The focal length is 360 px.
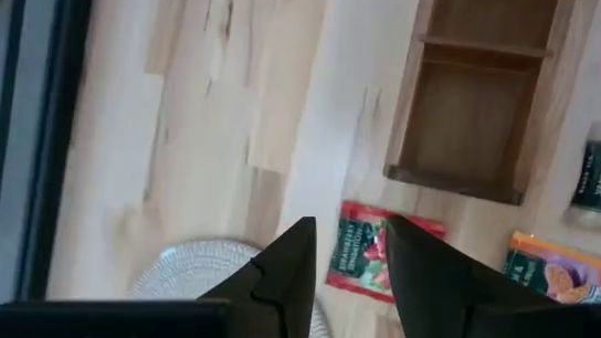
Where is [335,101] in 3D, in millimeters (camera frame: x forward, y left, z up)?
(269, -26, 51)

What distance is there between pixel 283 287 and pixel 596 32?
0.858 ft

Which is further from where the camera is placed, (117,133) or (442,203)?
(117,133)

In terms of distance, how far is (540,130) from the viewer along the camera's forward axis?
0.22 m

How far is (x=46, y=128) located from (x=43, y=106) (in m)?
0.02

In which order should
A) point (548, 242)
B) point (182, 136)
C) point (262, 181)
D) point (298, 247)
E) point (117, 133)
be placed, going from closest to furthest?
1. point (298, 247)
2. point (548, 242)
3. point (262, 181)
4. point (182, 136)
5. point (117, 133)

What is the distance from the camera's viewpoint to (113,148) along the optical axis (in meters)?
0.34

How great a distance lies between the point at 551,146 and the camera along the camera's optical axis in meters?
0.22

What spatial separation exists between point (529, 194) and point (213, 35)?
10.53 inches

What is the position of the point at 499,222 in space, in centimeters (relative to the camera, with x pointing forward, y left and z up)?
(23.2, -13.4, -3.6)

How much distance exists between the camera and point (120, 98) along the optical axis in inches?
13.16

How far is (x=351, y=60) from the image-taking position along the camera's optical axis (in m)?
0.26

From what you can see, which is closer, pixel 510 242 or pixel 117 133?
pixel 510 242

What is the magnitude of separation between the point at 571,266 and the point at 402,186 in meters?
0.12

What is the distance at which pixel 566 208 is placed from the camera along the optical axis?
219 mm

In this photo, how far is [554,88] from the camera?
0.22 meters

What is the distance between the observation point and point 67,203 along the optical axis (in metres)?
0.36

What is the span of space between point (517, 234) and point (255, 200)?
19.2cm

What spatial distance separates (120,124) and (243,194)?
138 mm

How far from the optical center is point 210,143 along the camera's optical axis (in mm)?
305

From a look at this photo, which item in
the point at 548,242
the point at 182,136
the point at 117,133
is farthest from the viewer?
the point at 117,133

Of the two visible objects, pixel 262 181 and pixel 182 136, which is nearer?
pixel 262 181

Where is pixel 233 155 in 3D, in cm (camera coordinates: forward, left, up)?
(29.8, 5.4, 1.1)
